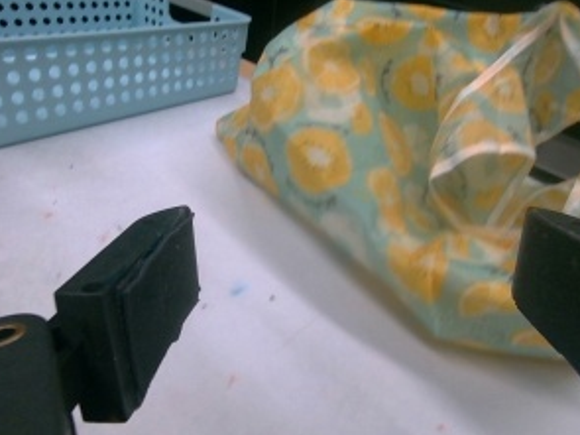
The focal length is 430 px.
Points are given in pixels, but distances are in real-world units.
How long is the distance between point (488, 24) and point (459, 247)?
20.4 centimetres

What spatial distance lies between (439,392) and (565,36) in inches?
10.26

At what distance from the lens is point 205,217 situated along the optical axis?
309mm

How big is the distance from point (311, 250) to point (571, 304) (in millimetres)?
219

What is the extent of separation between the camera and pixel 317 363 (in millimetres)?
220

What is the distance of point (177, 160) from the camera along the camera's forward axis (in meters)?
0.369

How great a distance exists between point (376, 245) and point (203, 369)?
0.352 ft

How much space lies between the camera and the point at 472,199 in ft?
0.924

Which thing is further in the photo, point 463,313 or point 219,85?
point 219,85

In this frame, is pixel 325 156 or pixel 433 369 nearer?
pixel 433 369

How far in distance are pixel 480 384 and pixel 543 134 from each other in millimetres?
233

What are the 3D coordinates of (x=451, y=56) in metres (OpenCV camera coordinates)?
(0.120, -0.120, 0.309)

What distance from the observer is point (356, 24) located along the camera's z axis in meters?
0.333

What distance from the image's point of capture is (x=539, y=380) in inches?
8.88

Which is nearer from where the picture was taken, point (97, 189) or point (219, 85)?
point (97, 189)

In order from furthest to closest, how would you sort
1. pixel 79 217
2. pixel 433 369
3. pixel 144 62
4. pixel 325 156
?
pixel 144 62 → pixel 79 217 → pixel 325 156 → pixel 433 369

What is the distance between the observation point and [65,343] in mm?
69

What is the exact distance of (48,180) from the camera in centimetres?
32.3

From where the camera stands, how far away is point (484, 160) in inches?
10.53

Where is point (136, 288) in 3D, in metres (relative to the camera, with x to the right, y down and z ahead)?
(-0.025, 0.012, 0.072)

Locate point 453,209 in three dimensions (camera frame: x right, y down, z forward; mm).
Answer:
(107, -5, 272)

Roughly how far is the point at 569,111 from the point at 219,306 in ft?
1.002

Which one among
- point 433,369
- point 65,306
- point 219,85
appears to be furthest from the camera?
point 219,85
